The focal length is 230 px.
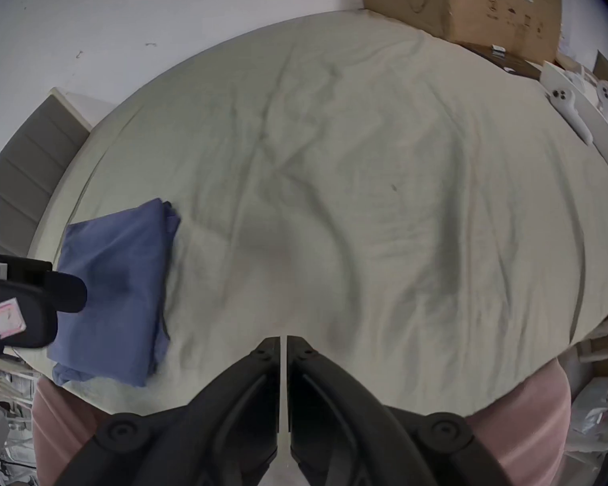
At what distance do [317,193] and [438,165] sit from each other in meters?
0.117

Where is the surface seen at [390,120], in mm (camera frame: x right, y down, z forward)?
(97, -134, 215)

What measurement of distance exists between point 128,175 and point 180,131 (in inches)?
4.61

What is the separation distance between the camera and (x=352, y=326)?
0.139 m

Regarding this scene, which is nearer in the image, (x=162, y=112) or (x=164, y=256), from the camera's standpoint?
(x=164, y=256)

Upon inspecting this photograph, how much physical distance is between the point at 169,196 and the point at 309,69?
0.993 feet

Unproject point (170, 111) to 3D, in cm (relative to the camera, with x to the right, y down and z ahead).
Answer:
(-28.1, -28.8, 37.6)

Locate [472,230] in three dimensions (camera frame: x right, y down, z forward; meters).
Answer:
(0.132, -0.010, 0.147)

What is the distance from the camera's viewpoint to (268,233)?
0.597ft

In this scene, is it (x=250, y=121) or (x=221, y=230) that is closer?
(x=221, y=230)

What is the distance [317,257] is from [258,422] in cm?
11.8

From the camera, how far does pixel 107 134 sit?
0.497 metres

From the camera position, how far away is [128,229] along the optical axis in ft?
0.602

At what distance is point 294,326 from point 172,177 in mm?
239

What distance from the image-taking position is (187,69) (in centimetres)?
55.1

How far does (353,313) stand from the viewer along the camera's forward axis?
14.3cm

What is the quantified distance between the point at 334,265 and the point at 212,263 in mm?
102

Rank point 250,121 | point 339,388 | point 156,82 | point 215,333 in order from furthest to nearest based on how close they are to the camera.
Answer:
point 156,82, point 250,121, point 215,333, point 339,388

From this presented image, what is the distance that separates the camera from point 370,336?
5.29 inches

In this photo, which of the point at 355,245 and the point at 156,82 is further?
the point at 156,82

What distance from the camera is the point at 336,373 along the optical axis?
7.1 cm

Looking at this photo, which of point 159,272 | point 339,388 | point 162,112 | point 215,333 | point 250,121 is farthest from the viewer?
point 162,112

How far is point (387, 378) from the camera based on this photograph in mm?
121
